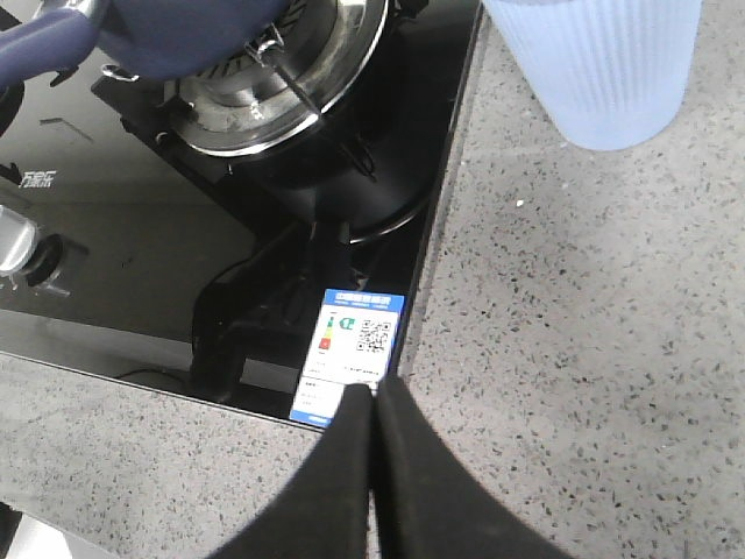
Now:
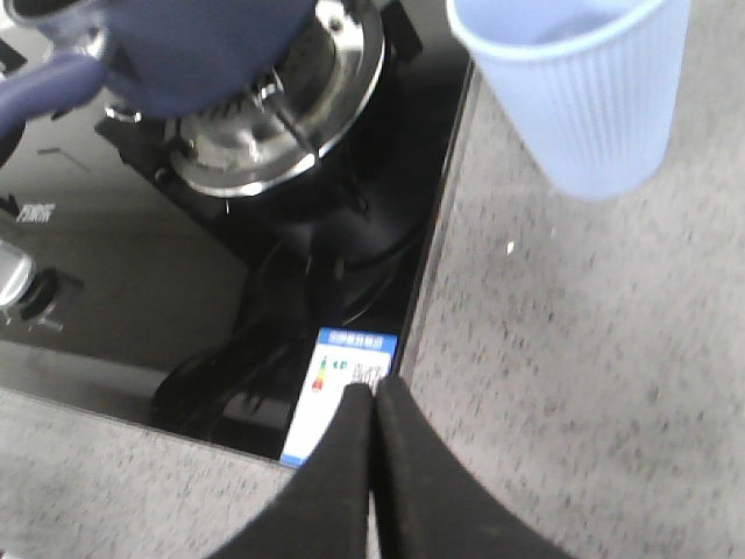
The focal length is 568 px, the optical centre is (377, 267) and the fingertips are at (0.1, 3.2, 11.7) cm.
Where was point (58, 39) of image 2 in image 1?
out of view
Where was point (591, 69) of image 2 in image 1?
[608, 10]
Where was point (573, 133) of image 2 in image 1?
[587, 81]
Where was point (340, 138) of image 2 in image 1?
[343, 94]
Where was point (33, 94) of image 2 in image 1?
[23, 52]
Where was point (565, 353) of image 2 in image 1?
[576, 307]
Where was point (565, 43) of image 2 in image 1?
out of view
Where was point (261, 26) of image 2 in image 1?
out of view
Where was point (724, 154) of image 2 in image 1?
[743, 101]
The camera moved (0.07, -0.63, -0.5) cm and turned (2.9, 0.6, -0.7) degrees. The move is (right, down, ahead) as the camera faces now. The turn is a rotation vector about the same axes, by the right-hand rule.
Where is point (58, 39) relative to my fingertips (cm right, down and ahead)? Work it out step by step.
Same point in image 1: out of view, so can't triangulate
Depth ≈ 28.2 cm
Right of the camera ≈ -15.6 cm
Down from the camera ≈ -11.2 cm
From the fingertips = (right, down, depth) − fingertips = (-15.6, -11.2, 28.2) − (0.1, 3.2, 11.7) = (-15.7, -14.4, 16.5) cm
Would the fingertips close on that exact spot? no
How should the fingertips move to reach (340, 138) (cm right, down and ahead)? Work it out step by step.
Same point in image 1: (343, 94)
Lens distortion: small, but there's too little parallax to triangulate reliably
Depth ≈ 35.2 cm
Right of the camera = (x − centre x) × depth / focal length = (340 − 377) × 35.2 / 568 = -2.3 cm
Down from the camera = (y − centre y) × depth / focal length = (138 − 267) × 35.2 / 568 = -8.0 cm
From the fingertips = (right, down, depth) − fingertips = (-2.3, -8.0, 35.2) − (0.1, 3.2, 11.7) = (-2.4, -11.2, 23.5) cm
Would the fingertips close on that exact spot? no
